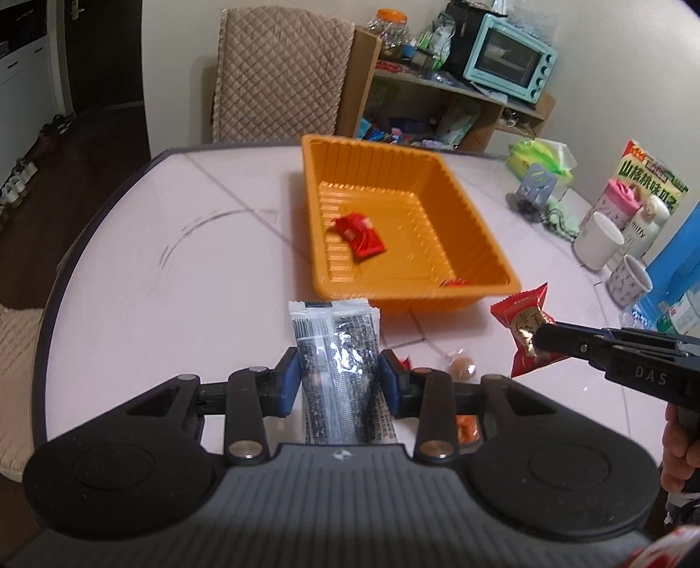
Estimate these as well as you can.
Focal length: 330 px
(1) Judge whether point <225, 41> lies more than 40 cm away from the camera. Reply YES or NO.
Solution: YES
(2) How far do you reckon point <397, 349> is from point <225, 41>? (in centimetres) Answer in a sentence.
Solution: The distance is about 99.5 cm.
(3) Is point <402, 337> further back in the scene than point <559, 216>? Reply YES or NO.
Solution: NO
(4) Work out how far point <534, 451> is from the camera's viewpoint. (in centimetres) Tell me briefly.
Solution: Somewhere near 5.2 cm.
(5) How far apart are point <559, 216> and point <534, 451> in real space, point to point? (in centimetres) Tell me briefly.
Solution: Estimated: 61.3 cm.
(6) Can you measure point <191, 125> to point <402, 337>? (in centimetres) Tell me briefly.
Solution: approx 128.6 cm
